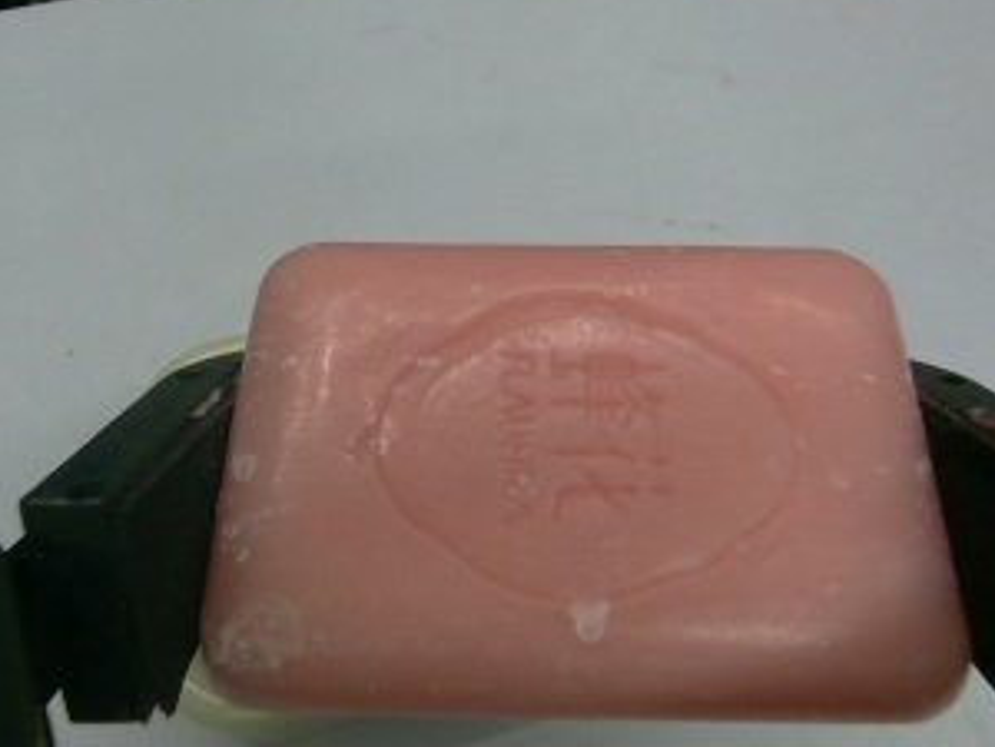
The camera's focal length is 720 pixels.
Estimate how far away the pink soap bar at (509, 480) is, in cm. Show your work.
Real span ≈ 7.3 cm
Edges: (228, 478), (934, 485)
Span in the image = √((934 - 228)² + (485 - 478)²) = 706 px
Depth = focal length · real span / span in the image = 720 · 7.3 / 706 = 7.4 cm
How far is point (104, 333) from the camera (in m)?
0.205
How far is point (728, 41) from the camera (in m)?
0.271
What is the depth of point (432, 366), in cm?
7.7
